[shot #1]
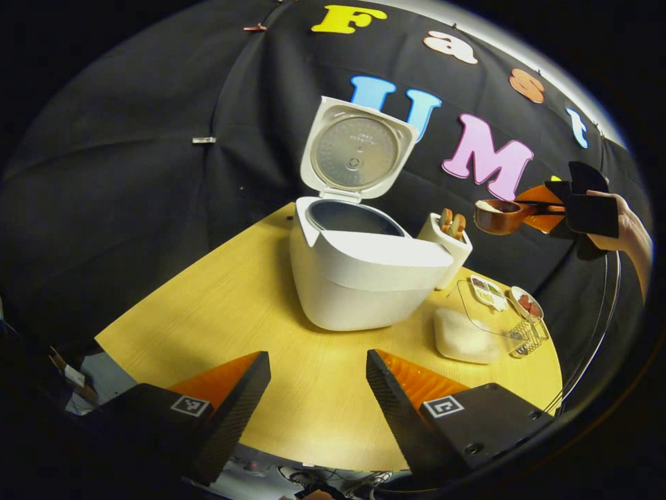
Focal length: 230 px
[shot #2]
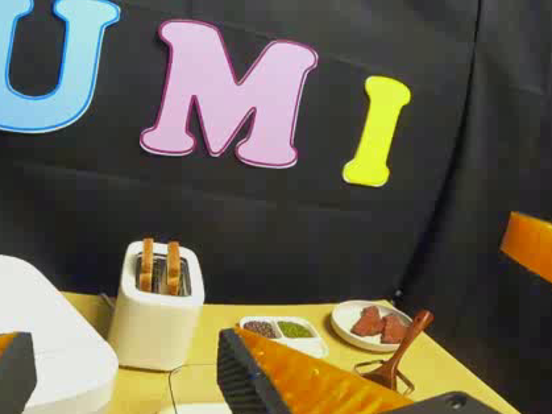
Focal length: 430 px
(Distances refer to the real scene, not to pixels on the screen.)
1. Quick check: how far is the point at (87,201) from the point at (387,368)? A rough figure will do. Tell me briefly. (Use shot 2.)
Straight line: 65cm.
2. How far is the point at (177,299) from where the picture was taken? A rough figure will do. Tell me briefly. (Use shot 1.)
32cm or so.
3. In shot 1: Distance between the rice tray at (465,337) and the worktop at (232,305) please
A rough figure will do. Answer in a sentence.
I get 47cm.
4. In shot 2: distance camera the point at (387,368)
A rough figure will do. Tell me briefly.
Estimated at 63cm.
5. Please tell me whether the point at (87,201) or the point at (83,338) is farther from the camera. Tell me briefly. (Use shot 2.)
Farther: the point at (87,201)
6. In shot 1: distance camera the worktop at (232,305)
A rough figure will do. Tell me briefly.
About 35cm from the camera.
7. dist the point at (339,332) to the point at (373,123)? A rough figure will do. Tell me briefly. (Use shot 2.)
approx 50cm
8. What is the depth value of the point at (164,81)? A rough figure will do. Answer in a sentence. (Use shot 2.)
It's roughly 75cm from the lens.
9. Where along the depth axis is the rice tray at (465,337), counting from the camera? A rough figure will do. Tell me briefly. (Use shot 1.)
Maybe 37cm.
